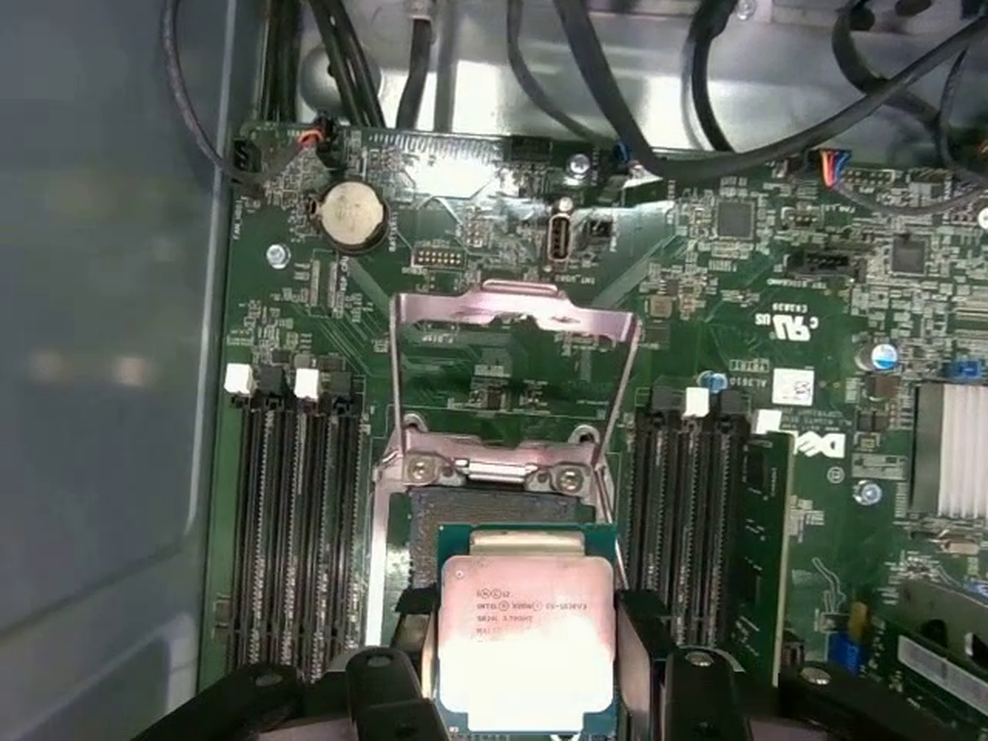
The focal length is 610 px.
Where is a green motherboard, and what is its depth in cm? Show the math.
Pixel: (800, 304)
Opposite edges: (219, 406), (914, 406)
Apparent size = 914 - 219 = 695 px
Real size ≈ 22.6 cm
Distance from the camera = focal length * real size / apparent size = 610 * 22.6 / 695 = 19.8 cm
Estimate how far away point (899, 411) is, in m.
0.198
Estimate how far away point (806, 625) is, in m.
0.197
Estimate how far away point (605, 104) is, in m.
0.157
